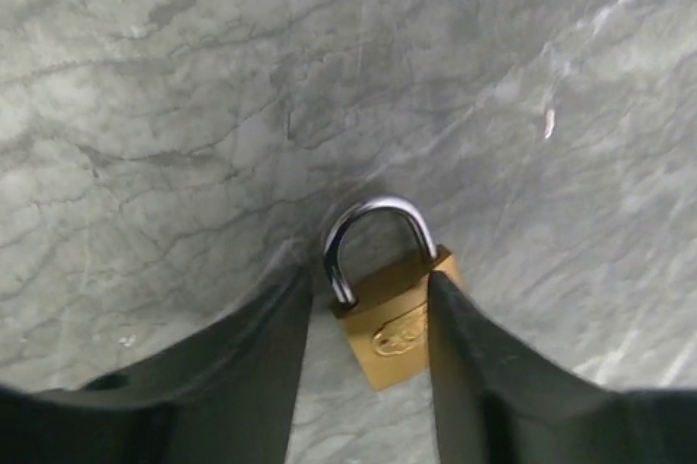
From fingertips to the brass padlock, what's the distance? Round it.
1 centimeter
